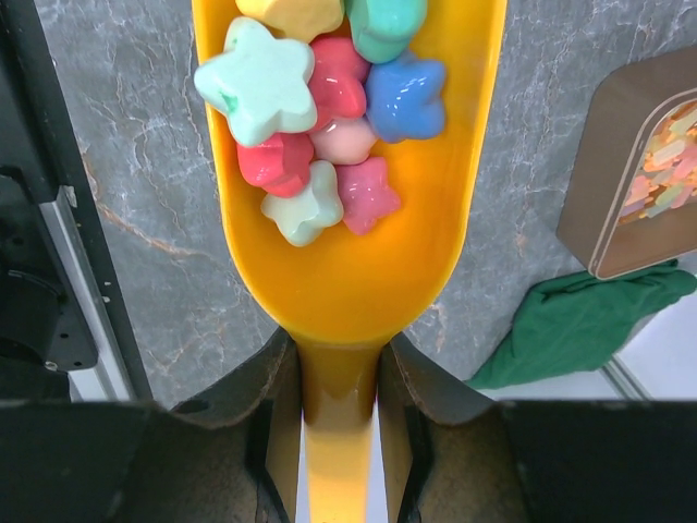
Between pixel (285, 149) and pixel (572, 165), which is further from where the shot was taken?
I think pixel (572, 165).
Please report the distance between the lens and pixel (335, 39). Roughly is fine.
Its depth is about 99 millimetres.
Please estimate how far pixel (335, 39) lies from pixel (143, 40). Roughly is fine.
179 millimetres or so.
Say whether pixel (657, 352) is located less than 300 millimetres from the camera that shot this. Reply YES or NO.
NO
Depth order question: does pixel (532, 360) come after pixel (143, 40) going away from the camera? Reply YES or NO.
YES
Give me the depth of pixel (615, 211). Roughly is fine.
It's 342 millimetres away.
